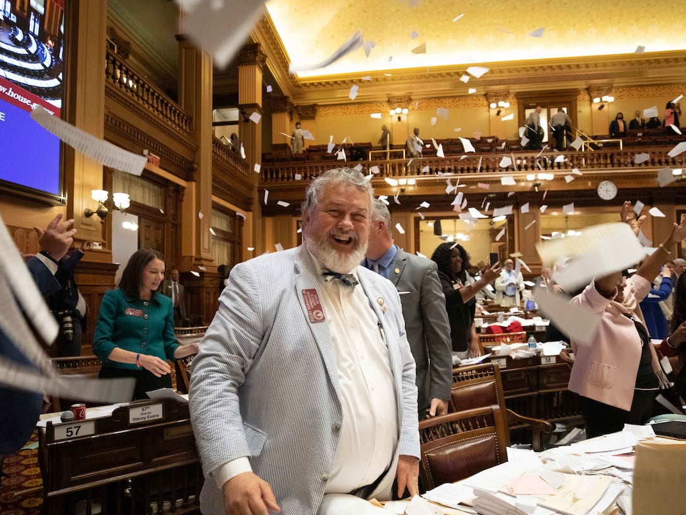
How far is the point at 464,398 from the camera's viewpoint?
6.75 feet

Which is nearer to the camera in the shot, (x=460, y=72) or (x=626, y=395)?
(x=626, y=395)

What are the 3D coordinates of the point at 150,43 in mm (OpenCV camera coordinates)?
(-3302, -3648, 7833)

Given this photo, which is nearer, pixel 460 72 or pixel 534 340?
pixel 534 340

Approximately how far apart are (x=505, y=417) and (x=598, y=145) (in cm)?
1233

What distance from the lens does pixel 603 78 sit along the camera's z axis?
12930 millimetres

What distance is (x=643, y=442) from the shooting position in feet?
5.14

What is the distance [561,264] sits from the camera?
0.65 metres

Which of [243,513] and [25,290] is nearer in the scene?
[25,290]

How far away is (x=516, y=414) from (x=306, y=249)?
1.94 meters

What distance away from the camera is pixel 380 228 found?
227 cm

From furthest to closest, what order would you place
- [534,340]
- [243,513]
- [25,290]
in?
1. [534,340]
2. [243,513]
3. [25,290]

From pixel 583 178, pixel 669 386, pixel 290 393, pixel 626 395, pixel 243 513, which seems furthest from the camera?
pixel 583 178

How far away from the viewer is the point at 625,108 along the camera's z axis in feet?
43.0

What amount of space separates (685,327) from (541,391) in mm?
1050

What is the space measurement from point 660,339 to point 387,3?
6.31 metres

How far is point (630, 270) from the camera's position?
11.6ft

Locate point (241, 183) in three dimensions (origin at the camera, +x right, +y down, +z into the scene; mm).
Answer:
(-2465, -1785, 11031)

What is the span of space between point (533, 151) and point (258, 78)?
23.0 feet

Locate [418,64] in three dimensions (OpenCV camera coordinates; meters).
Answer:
(2.06, -5.27, 12.70)

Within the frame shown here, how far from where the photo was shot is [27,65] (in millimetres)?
580

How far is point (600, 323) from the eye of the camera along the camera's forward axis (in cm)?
213

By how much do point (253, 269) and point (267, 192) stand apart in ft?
36.5
